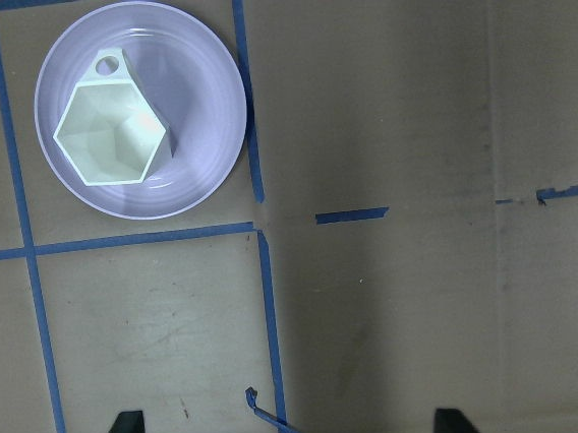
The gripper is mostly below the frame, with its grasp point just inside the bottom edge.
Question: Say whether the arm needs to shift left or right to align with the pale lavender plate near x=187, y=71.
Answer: To bring the tool in line with the pale lavender plate near x=187, y=71, nudge it left.

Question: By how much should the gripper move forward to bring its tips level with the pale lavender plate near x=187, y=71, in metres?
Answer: Along where the gripper points, the separation between its tips and the pale lavender plate near x=187, y=71 is 0.313 m.

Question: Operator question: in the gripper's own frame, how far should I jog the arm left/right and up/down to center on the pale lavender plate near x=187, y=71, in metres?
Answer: In the gripper frame, pointing the fingers straight at the pale lavender plate near x=187, y=71 calls for a shift of 0.077 m to the left and 0.193 m up.

